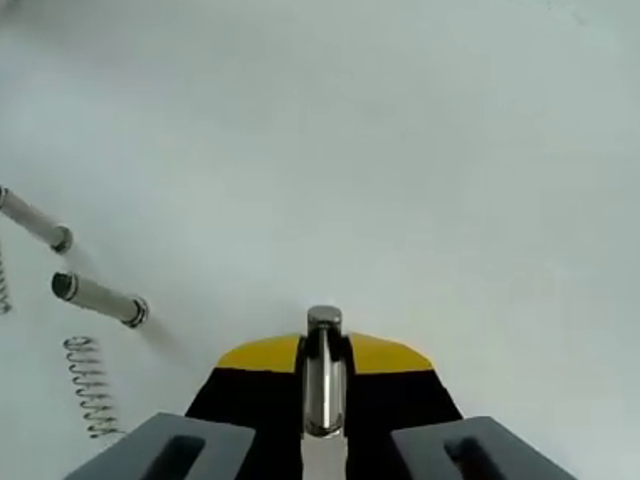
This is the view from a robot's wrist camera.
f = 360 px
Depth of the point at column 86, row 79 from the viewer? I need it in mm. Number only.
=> 217
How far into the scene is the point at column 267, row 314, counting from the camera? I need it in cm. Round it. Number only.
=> 16
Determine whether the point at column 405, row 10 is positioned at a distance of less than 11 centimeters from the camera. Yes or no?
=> No.
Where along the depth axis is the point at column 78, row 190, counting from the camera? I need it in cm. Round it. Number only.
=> 18
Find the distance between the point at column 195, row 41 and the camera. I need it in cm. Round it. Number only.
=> 23
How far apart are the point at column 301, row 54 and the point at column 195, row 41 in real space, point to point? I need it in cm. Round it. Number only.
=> 9
